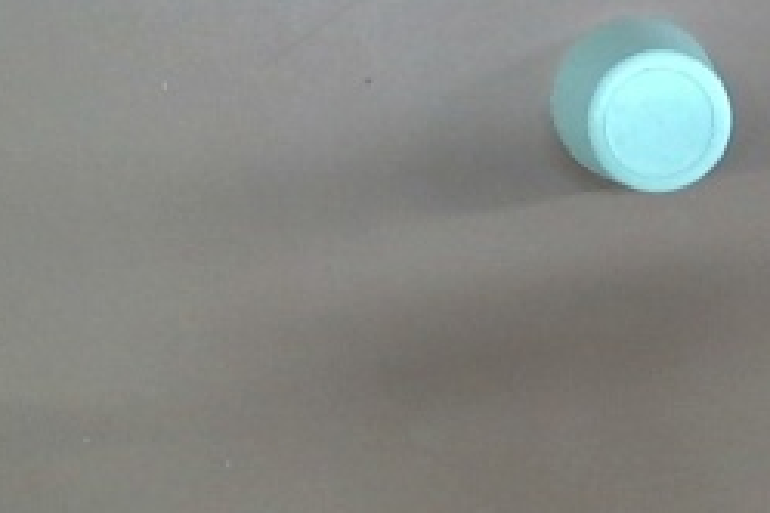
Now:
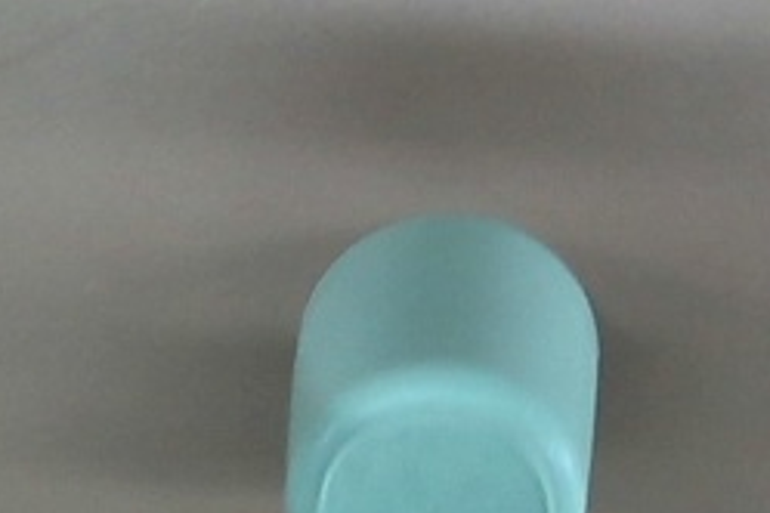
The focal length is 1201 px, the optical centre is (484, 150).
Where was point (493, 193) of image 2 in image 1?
[640, 3]
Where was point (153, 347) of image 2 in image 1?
[473, 130]
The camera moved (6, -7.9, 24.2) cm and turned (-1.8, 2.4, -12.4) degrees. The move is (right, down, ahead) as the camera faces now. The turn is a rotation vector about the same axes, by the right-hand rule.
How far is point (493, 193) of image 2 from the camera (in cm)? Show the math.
Same point in image 1: (640, 3)
Lens distortion: small
Without the rotation = (640, 3) rotated by (1.8, -2.4, 12.4) degrees = (622, -3)
Disparity in y = -3 - 193 = -196 px
Pixels from centre = -3 - 150 = -153 px
Depth = (focal length * move down - pixels from centre * move ahead) / disparity = (1201 * (-7.9) - (-153) * 24.2) / (-196) = (-9487.9 - (-3702.6)) / (-196) = -5785.3 / (-196) = 29.5 cm
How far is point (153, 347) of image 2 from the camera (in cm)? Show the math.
Same point in image 1: (473, 130)
Lens distortion: small
Without the rotation = (473, 130) rotated by (1.8, -2.4, 12.4) degrees = (432, 85)
Disparity in x = 432 - 153 = 279 px
Pixels from centre = 432 - 484 = -52 px
Depth = (focal length * move right - pixels from centre * move ahead) / disparity = (1201 * 6 - (-52) * 24.2) / 279 = (7206 - (-1258.4)) / 279 = 8464.4 / 279 = 30.3 cm
